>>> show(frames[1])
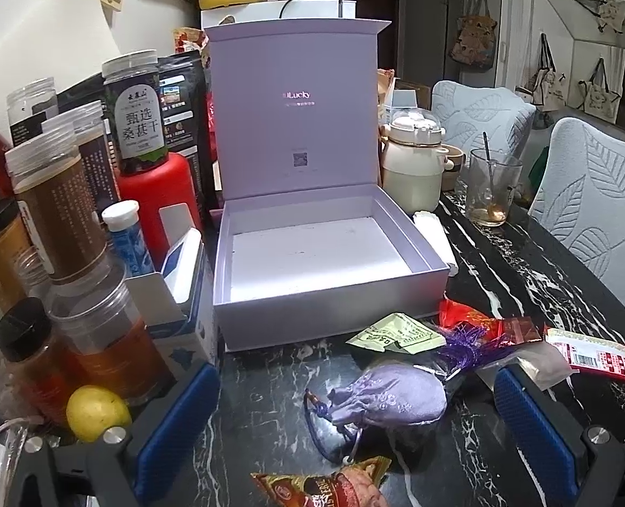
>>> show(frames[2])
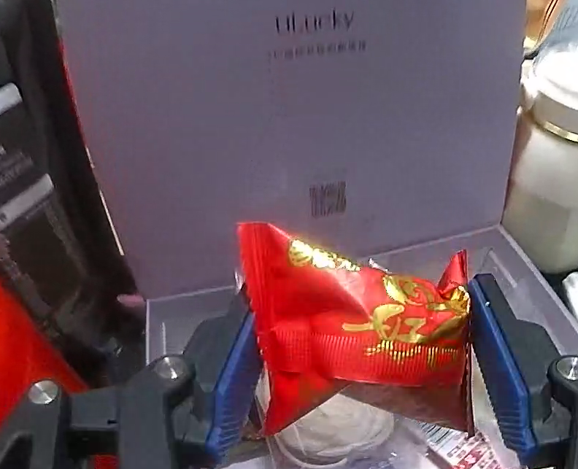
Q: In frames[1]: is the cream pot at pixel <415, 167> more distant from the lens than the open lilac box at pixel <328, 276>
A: Yes.
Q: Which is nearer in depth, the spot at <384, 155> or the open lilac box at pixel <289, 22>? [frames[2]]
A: The open lilac box at pixel <289, 22>.
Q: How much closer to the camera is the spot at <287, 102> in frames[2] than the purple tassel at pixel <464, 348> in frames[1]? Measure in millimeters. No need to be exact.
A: 46 millimetres.
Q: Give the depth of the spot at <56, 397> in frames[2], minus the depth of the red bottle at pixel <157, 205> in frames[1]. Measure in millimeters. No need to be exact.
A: -227 millimetres.
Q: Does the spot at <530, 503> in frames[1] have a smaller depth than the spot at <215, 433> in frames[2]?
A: No.
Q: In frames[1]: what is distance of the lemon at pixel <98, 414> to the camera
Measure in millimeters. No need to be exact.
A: Roughly 188 millimetres.
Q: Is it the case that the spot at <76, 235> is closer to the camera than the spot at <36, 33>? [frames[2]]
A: No.
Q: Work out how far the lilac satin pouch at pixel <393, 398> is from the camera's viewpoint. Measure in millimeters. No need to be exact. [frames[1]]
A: Roughly 184 millimetres.
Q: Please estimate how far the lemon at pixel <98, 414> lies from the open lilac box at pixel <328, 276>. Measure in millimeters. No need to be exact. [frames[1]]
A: Roughly 281 millimetres.
